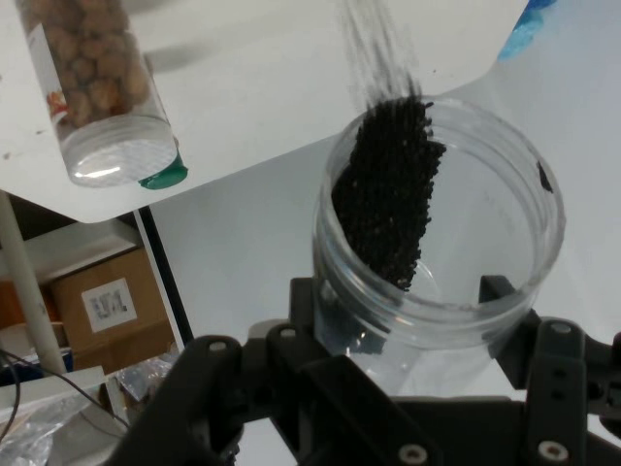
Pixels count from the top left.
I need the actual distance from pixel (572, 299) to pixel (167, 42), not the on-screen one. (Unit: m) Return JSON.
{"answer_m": 0.782}
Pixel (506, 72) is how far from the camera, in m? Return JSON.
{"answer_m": 0.955}
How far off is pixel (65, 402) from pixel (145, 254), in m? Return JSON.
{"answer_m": 0.463}
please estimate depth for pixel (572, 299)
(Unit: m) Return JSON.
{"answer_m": 0.968}
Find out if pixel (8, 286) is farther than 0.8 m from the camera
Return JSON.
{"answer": true}
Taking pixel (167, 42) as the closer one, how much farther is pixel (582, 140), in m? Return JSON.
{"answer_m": 0.465}
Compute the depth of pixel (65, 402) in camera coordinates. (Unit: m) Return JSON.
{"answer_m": 1.489}
